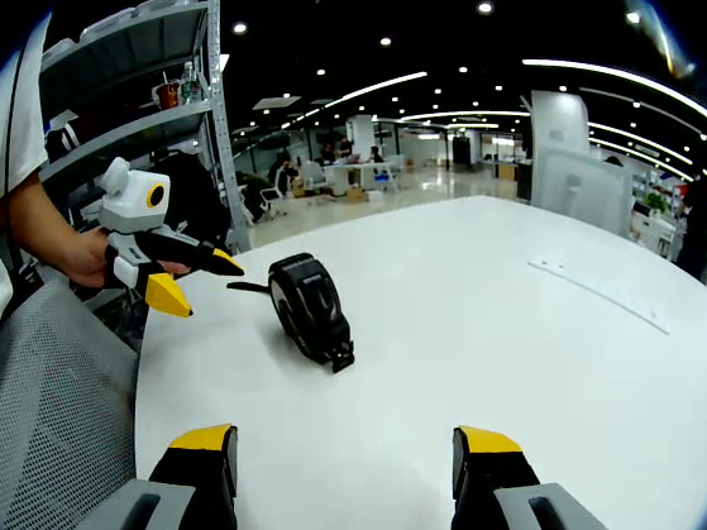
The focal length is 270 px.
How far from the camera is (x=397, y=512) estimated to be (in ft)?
0.34

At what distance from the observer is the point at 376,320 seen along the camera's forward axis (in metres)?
0.29

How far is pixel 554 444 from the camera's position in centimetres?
11.5

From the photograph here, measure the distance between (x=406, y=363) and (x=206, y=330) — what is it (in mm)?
257

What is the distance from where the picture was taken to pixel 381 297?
13.38 inches

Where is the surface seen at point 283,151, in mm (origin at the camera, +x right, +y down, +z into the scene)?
(-1464, -2483, 5282)

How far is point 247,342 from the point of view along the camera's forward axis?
28.1cm

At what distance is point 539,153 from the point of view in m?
3.36

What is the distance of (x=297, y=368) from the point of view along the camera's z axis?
0.774ft

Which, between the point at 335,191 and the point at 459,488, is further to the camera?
the point at 335,191

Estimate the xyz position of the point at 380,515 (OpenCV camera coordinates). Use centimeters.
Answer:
(1.7, 14.1, 10.2)

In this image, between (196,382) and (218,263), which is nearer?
(196,382)

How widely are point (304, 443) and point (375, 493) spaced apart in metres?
0.07

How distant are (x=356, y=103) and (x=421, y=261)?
20.223 ft

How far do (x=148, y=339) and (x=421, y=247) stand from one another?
489 mm

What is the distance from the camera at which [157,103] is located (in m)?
0.68

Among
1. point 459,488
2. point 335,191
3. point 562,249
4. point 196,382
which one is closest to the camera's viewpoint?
point 459,488
